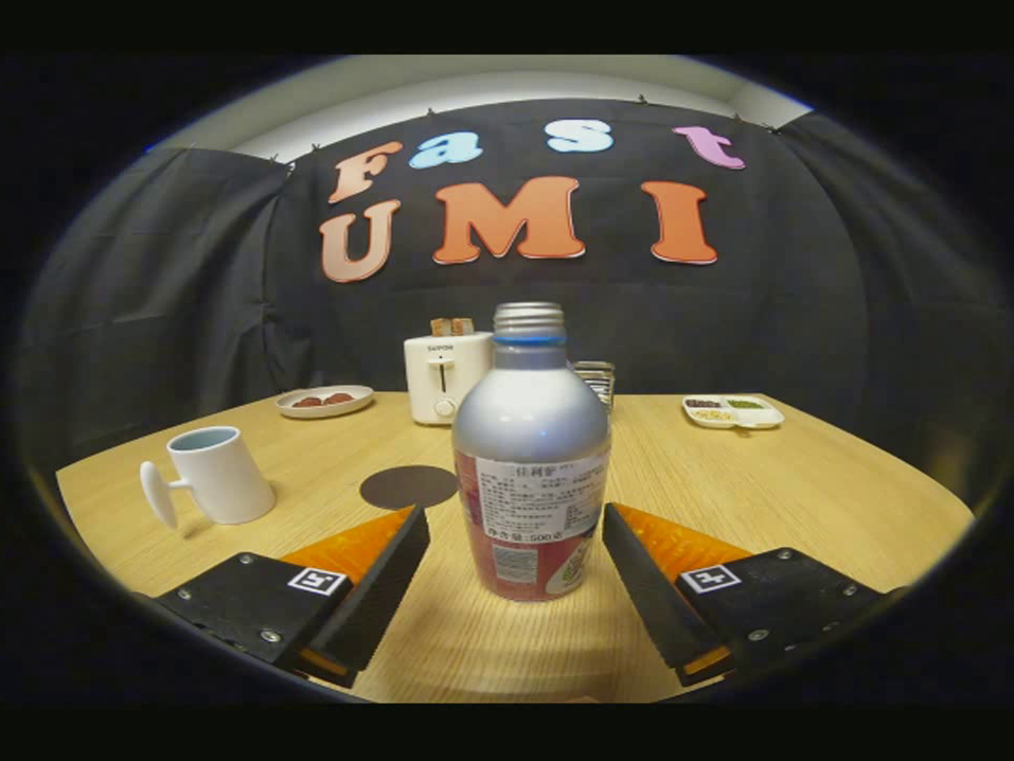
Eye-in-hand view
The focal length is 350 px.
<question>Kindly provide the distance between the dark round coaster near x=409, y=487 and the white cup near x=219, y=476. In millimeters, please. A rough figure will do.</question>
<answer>197</answer>
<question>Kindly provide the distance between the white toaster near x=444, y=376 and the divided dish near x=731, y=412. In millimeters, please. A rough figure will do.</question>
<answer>494</answer>
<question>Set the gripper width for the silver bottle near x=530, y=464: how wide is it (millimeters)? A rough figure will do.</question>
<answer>68</answer>
